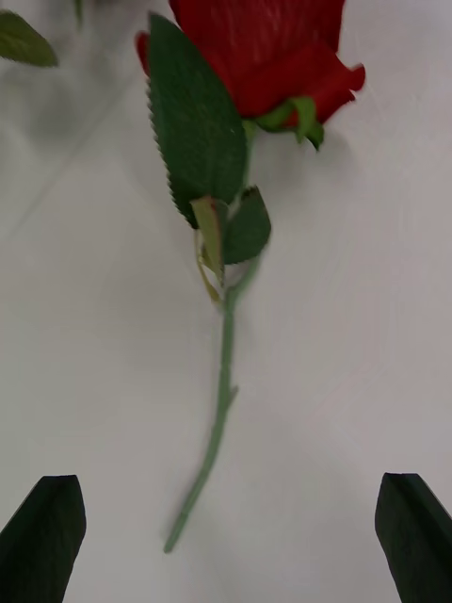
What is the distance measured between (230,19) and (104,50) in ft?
0.364

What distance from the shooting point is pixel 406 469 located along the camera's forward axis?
18.1 centimetres

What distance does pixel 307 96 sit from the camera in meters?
0.131

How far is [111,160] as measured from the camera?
0.675 ft

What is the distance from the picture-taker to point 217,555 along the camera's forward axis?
21.8 cm

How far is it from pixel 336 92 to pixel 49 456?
26.5 centimetres

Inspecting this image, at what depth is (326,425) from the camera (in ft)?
0.621

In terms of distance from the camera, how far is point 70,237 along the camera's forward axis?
22.1cm

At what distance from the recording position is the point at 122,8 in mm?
192

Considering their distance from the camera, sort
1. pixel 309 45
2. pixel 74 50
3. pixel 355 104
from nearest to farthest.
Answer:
pixel 309 45
pixel 355 104
pixel 74 50

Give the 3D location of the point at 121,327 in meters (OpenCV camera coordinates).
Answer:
(-0.058, 0.014, 0.218)

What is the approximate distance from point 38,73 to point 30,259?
109 mm

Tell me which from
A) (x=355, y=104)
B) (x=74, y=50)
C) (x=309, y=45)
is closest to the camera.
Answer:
(x=309, y=45)

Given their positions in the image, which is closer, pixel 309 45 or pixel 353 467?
pixel 309 45

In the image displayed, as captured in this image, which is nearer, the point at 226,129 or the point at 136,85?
the point at 226,129

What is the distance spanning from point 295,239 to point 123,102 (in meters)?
0.120

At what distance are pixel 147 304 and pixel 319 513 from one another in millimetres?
147

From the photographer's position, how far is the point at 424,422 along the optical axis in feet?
0.574

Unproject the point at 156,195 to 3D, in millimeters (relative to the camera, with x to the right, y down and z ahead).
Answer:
(-35, -58, 200)

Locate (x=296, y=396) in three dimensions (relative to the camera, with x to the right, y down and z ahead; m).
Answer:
(0.039, 0.048, 0.192)

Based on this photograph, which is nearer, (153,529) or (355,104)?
(355,104)

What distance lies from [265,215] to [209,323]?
0.214 feet

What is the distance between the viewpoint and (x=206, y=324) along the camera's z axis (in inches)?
7.94
